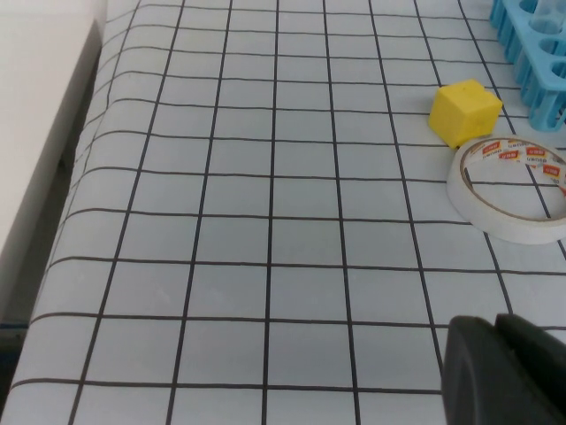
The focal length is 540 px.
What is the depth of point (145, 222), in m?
0.378
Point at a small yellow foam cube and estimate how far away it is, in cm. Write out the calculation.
Pixel: (464, 114)
Opposite edges: (453, 84), (475, 136)
Size in pixels = sqrt((475 - 453)^2 + (136 - 84)^2) = 56 px
Actual size: about 4.6 cm
Depth = focal length * actual size / size in pixels = 540 * 4.6 / 56 = 44.4 cm
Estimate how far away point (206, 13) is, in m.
0.587
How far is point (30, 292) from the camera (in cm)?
45.0
